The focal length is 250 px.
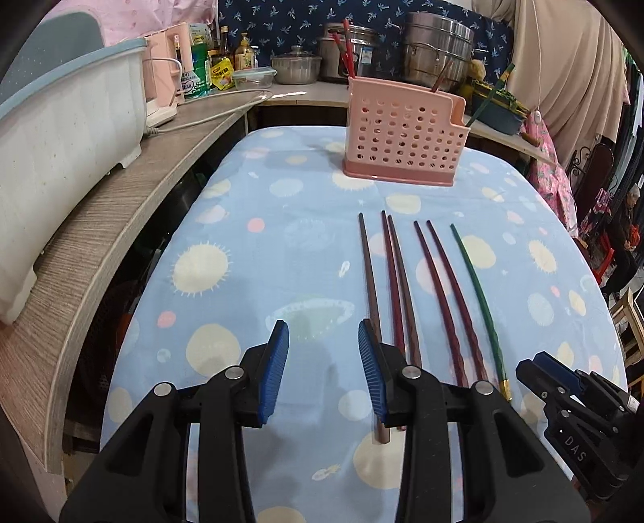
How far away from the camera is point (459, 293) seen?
0.219 m

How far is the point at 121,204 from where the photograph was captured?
199mm

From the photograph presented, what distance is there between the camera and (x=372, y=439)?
0.140m

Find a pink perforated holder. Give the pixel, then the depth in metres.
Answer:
[402, 136], 0.300 metres

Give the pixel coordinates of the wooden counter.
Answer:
[100,225]

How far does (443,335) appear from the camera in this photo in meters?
0.194

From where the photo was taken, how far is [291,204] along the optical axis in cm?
30.1

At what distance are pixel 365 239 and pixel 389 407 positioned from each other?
0.212m

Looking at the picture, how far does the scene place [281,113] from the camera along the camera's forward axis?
2.090 feet

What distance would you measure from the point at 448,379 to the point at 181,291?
0.832ft

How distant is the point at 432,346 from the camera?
187 mm

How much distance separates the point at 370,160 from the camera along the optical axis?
332mm

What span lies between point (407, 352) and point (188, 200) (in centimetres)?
51.0

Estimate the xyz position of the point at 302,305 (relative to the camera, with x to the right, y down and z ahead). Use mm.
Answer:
(-18, 38, 211)

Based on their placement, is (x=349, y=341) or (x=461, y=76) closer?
(x=349, y=341)

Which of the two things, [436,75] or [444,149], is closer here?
[444,149]

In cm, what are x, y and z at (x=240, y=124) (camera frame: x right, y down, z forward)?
(-21.9, -36.2, 56.0)

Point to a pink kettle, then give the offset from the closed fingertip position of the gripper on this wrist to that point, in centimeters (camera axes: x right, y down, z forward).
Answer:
[165, 77], offset (-39.8, -50.0, 26.7)

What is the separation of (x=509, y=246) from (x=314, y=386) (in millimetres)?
305

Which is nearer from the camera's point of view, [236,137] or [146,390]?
[146,390]
